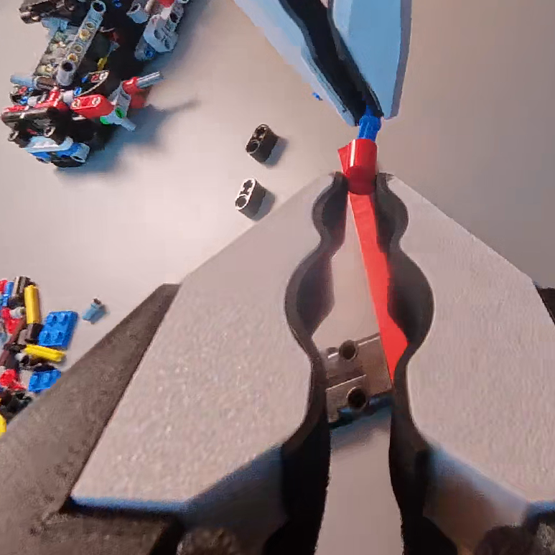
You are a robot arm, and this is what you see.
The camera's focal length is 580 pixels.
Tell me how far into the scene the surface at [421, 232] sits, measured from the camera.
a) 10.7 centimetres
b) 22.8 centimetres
a

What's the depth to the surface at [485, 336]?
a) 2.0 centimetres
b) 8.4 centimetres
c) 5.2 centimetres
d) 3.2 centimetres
b

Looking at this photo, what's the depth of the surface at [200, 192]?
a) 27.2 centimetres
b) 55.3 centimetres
a

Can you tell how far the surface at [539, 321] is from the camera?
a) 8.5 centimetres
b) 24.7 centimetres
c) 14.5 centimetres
a

